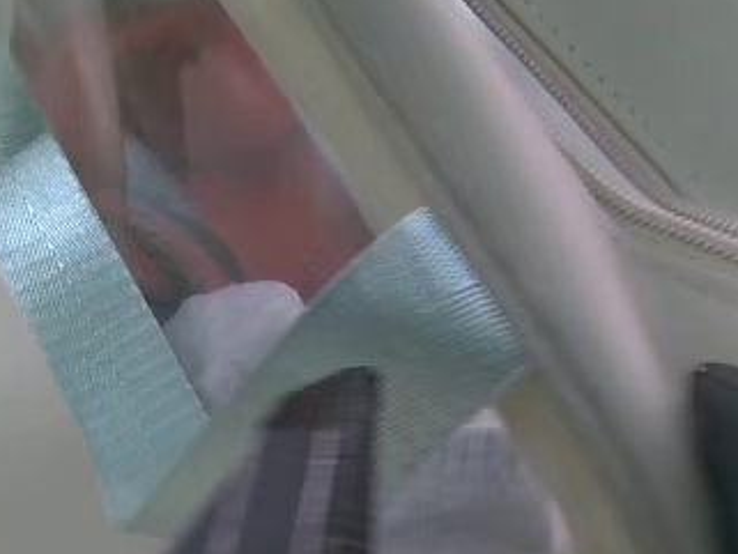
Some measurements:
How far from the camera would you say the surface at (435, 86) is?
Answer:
9.5 cm
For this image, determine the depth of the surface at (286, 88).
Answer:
10.5 cm
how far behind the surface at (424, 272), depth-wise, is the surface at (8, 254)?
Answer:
7.3 cm
